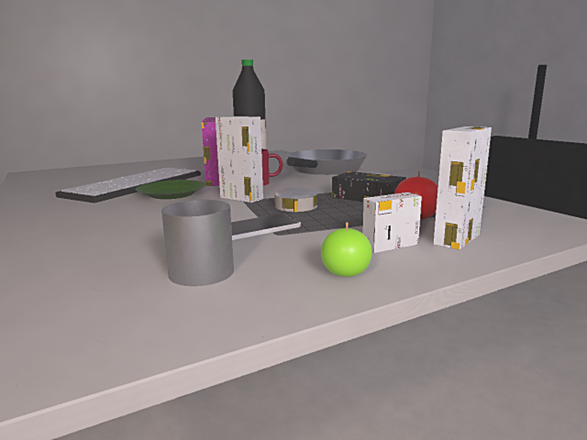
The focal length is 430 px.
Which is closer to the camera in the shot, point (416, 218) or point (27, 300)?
point (27, 300)

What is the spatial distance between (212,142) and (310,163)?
0.260 metres

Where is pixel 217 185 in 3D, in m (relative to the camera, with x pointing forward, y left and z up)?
(1.104, 0.192, 0.087)

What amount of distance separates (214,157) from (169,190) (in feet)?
0.452

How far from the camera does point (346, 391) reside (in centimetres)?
137.5

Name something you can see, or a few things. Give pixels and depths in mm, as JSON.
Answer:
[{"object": "phone", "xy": [262, 225], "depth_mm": 732}, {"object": "mug", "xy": [198, 242], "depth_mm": 514}, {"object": "pan", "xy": [326, 165], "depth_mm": 1205}, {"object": "box", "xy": [239, 158], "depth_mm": 910}]

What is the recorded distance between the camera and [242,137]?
0.892m

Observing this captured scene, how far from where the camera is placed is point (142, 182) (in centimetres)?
106.8

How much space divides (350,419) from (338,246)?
3.035 feet

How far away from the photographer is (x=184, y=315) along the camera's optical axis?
459 millimetres

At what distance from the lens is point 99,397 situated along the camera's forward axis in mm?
341

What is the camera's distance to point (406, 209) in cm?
63.2

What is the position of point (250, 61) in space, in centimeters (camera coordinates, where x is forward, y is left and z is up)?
(115.3, 11.3, 42.0)

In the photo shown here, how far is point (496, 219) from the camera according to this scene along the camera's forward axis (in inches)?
30.79

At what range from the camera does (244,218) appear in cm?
81.1

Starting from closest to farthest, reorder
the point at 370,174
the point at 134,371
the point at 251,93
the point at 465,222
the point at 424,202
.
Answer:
the point at 134,371 → the point at 465,222 → the point at 424,202 → the point at 370,174 → the point at 251,93

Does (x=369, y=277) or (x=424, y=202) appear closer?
(x=369, y=277)

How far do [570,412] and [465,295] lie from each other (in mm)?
1058
